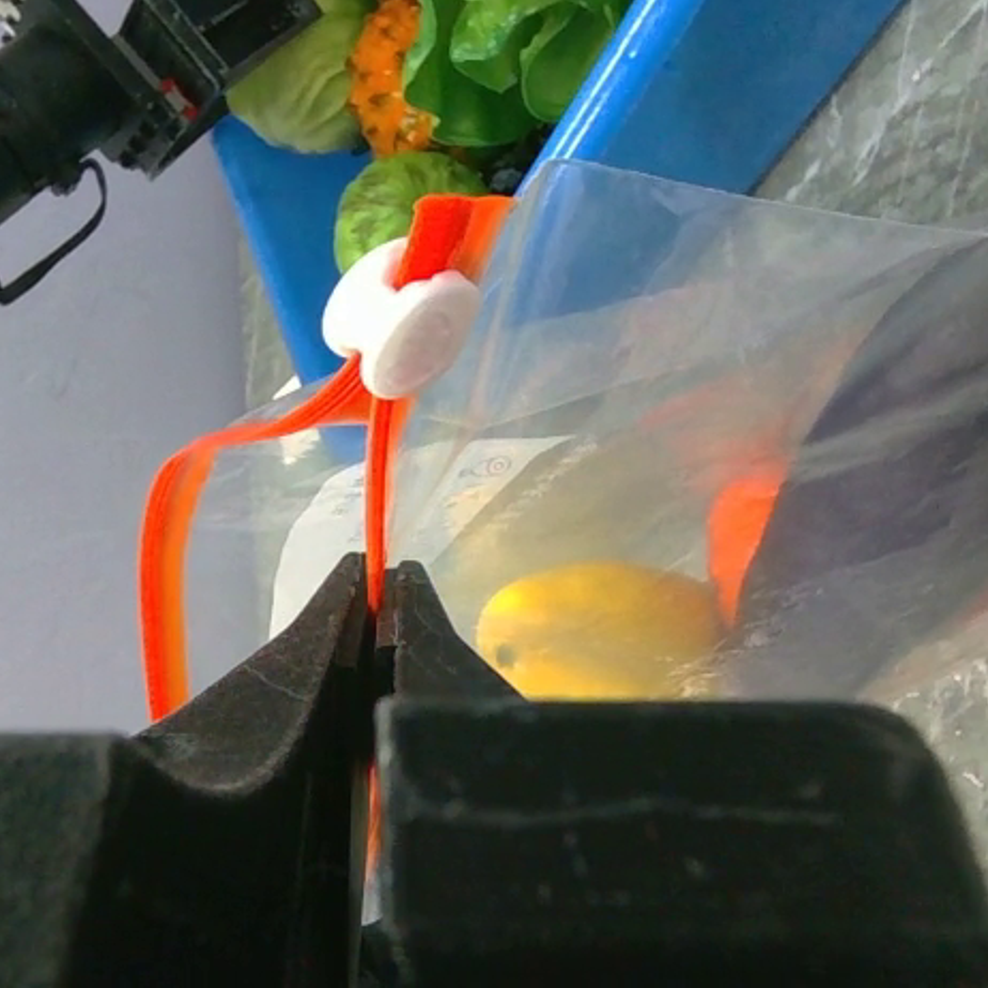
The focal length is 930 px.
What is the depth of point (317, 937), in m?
0.063
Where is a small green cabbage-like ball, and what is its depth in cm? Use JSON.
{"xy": [405, 176], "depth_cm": 39.1}
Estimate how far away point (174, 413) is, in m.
0.790
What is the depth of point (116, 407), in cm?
76.6
